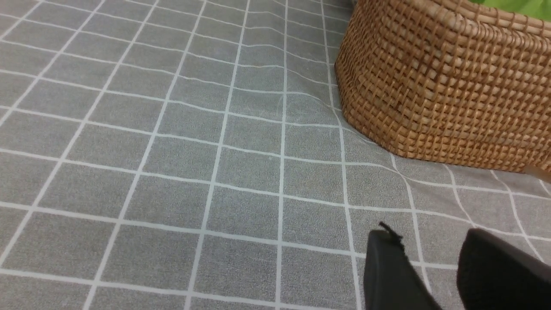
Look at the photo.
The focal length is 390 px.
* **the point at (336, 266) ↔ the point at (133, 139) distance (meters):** 0.163
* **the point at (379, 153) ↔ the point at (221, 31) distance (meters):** 0.212
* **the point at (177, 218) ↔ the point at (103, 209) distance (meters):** 0.043
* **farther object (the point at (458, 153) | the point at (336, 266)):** point at (458, 153)
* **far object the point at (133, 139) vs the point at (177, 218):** point at (133, 139)
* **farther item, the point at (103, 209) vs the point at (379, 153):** point at (379, 153)
